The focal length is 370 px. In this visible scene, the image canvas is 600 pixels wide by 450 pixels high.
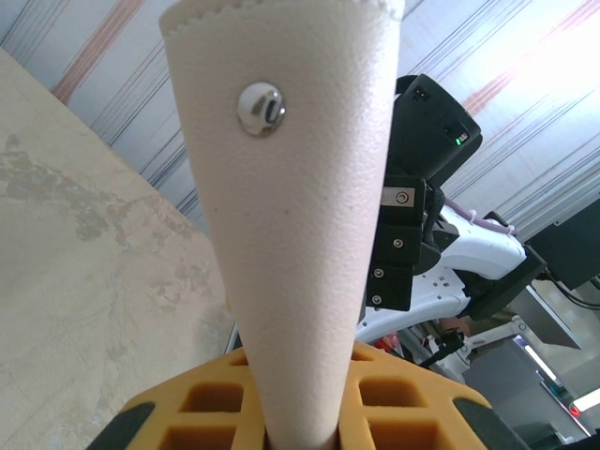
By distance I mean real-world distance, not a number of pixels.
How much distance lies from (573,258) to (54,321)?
92.6 cm

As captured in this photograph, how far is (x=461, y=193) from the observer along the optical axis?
2.405ft

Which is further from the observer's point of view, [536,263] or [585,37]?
[585,37]

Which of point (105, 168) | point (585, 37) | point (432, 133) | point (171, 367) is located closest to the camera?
point (432, 133)

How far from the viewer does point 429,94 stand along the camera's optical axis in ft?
0.75

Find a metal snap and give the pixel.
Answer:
(263, 108)

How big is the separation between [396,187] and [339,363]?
0.14m

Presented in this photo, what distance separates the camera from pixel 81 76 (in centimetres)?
64.7

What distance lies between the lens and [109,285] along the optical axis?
0.43m

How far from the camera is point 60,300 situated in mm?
368

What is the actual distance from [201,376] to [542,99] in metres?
0.80

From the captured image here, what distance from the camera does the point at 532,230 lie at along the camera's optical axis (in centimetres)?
75.9

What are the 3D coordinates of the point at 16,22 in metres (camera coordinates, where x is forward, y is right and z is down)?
(0.620, -0.479, -0.341)

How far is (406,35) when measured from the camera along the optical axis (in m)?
0.64

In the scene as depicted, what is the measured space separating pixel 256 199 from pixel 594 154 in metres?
0.88

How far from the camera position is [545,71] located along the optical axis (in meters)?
0.65

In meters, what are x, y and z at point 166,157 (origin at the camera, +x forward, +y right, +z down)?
(0.695, -0.247, -0.123)

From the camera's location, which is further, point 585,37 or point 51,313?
point 585,37
